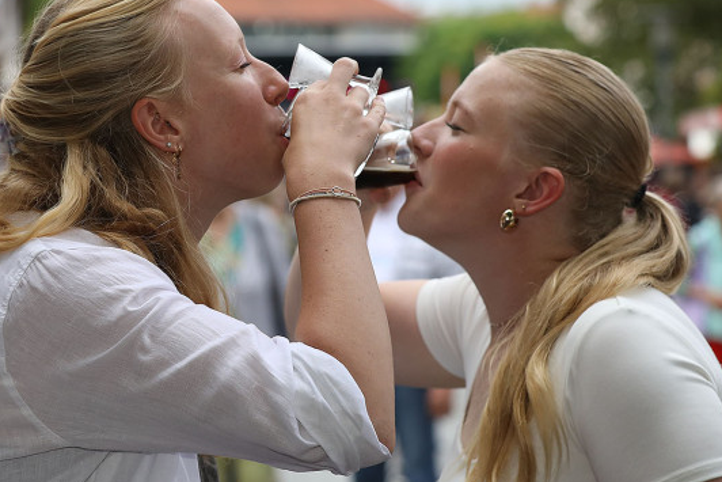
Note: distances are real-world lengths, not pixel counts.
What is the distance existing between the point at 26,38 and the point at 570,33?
44.7 m

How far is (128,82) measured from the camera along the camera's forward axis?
1.85 metres

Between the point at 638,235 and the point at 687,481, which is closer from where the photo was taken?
the point at 687,481

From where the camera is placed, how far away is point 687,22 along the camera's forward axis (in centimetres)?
3785

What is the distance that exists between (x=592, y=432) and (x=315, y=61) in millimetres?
744

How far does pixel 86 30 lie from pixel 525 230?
2.91 feet

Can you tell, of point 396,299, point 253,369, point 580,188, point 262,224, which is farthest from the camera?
point 262,224

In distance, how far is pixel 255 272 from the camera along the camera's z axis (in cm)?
595

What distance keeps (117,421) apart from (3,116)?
577 mm

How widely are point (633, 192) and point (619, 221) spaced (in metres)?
0.06

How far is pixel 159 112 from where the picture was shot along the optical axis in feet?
6.20

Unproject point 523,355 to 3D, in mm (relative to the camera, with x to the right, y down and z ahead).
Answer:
(274, 192, 2104)

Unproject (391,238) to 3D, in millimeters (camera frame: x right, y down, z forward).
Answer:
(143, -13, 5819)

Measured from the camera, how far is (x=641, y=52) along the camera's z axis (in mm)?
40398

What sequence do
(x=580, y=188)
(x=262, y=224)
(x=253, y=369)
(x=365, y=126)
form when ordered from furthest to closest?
(x=262, y=224) > (x=580, y=188) > (x=365, y=126) > (x=253, y=369)

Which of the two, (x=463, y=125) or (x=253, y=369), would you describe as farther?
(x=463, y=125)

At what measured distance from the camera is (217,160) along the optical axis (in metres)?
1.94

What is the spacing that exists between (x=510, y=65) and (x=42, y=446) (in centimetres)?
110

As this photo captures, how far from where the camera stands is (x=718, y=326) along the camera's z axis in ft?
27.2

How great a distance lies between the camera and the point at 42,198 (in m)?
1.86

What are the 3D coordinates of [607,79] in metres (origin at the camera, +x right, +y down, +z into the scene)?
(0.44, -0.29, 2.25)

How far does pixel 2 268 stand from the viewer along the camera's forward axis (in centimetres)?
170
